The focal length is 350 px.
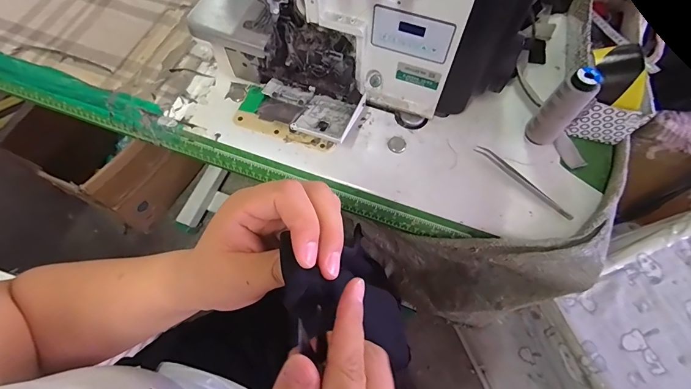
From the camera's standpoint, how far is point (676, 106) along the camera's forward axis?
2.998 feet

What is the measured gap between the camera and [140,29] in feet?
1.83

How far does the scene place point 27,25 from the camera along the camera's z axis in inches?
22.01

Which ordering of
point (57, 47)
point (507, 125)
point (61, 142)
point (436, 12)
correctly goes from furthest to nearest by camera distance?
point (61, 142)
point (57, 47)
point (507, 125)
point (436, 12)

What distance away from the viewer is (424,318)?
106.7 centimetres

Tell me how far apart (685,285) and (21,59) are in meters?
1.25

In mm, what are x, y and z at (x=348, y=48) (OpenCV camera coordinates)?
(4, -188, 451)

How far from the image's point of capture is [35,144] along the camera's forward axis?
1.00 metres

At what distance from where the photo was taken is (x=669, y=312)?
0.68 metres

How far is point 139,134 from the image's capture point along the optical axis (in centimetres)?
51.0

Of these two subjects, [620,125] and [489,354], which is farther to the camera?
[489,354]

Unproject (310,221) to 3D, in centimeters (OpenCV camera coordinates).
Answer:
(-1.8, 1.4, 18.1)

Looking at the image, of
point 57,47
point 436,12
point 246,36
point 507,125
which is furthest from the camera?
point 57,47

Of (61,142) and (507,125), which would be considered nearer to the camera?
(507,125)

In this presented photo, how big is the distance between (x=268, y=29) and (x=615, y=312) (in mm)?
781

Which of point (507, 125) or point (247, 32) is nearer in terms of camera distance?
point (247, 32)

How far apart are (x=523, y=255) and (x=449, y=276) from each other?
242mm

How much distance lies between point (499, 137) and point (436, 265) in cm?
27.3

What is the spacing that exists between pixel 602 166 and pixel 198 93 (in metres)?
0.57

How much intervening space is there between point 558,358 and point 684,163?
703 millimetres

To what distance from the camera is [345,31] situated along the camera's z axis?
40.9 centimetres

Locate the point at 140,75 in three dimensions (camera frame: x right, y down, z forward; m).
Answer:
(-0.308, -0.178, 0.525)

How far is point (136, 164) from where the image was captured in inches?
39.93
